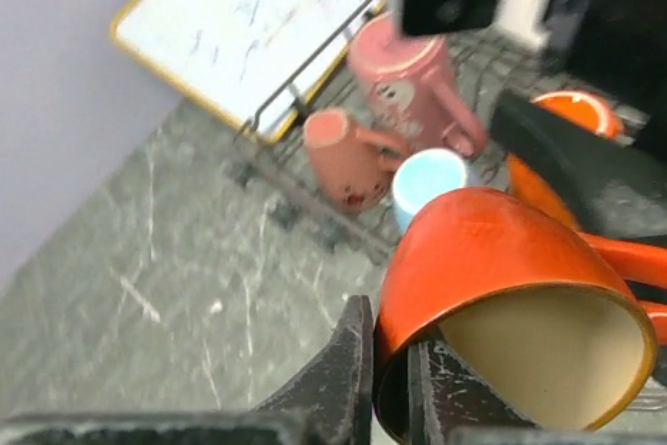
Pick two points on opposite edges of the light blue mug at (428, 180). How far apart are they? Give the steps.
Physical span ≈ 6.0 cm
Edges: (393, 202), (462, 159)
Span in pixels = √((462 - 393)² + (202 - 159)²) = 81 px
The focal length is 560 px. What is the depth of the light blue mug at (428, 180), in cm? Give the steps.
Distance = focal length × physical span / span in pixels = 560 × 6.0 / 81 = 41.5 cm
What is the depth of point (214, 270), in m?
0.576
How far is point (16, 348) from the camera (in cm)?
59.8
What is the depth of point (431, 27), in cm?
20.9
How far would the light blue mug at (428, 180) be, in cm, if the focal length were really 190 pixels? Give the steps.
Distance = focal length × physical span / span in pixels = 190 × 6.0 / 81 = 14.1 cm
